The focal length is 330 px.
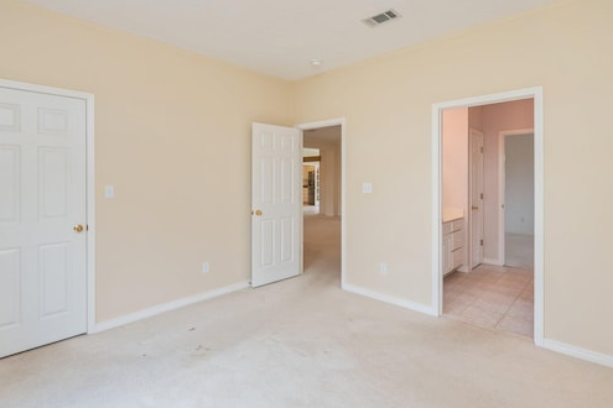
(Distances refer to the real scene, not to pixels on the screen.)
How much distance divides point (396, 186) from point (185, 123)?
2.35 meters

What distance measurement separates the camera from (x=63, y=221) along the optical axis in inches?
107

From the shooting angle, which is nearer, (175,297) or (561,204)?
(561,204)

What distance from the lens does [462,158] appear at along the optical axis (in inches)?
191

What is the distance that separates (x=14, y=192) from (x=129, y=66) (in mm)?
1438

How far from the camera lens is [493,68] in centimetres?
292

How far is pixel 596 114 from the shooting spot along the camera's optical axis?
8.16ft

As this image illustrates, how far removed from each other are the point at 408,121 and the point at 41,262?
3.55 m

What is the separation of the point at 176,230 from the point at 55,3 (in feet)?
7.11

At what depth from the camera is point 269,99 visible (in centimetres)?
431

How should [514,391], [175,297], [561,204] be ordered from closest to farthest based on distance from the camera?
[514,391] → [561,204] → [175,297]

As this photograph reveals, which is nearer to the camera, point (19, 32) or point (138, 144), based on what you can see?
point (19, 32)

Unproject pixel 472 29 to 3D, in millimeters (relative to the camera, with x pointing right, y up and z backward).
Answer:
(1478, 1576, -2981)

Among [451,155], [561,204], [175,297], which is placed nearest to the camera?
[561,204]

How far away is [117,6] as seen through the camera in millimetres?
2498

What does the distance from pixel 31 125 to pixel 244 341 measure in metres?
2.40

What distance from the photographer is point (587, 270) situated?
8.52ft

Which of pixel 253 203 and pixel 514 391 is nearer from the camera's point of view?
pixel 514 391

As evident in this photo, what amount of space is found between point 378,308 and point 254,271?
1518 millimetres

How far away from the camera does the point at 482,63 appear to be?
2.97 m

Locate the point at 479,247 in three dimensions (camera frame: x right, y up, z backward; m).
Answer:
(2.67, -0.67, -5.31)

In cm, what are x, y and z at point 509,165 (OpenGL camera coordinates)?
(502, 99, -847)

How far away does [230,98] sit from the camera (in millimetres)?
3861
